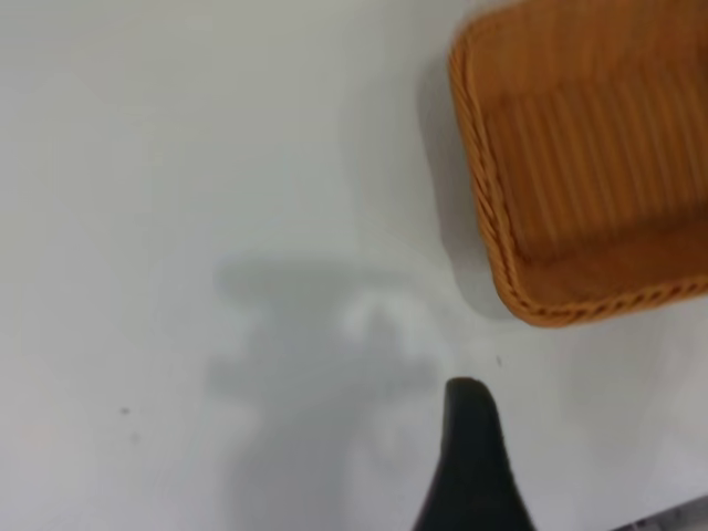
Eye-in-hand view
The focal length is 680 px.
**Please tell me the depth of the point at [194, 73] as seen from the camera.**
19.7 in from the camera.

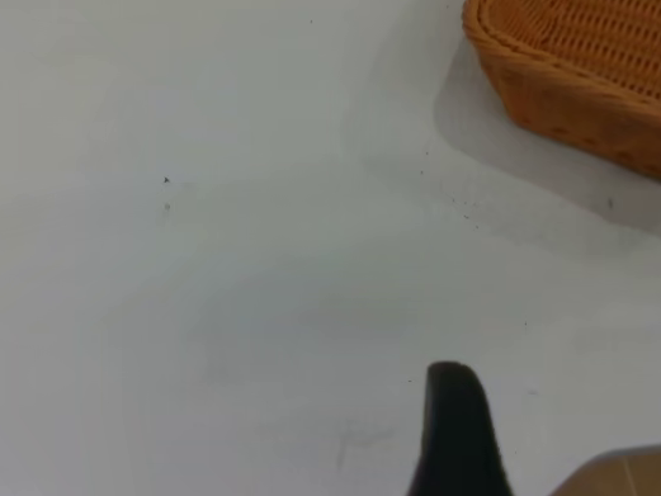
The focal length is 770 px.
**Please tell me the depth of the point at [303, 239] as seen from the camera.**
19.0 in from the camera.

